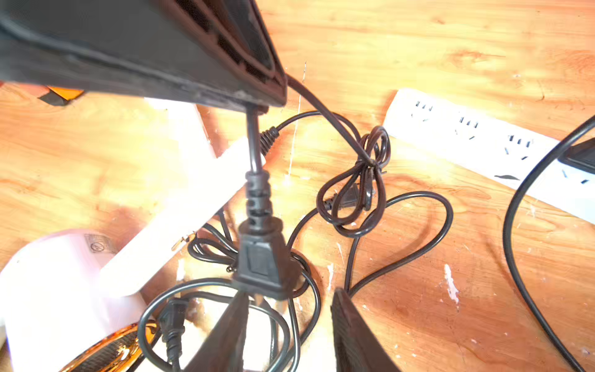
If you spun the picture half a turn, which of the white power strip @ 490,146 or the black plug @ 172,315 would sit lower in the frame?
[A] the white power strip
[B] the black plug
-> A
If the black plug @ 172,315 were pushed to the left in the image, would it end up nearer the photo's centre?
[A] yes
[B] no
-> B
Treated as a south-up map, would the black plug @ 172,315 lie to the north of the white power strip @ 490,146?
[A] no
[B] yes
-> B
If the image is cropped to the columns between its right edge and the white power strip @ 490,146's center, is the black plug @ 172,315's center inside the crop?
[A] no
[B] yes
-> A
If the wrist turned the camera toward the white power strip @ 490,146, would it be turning left or right?
[A] left
[B] right
-> B
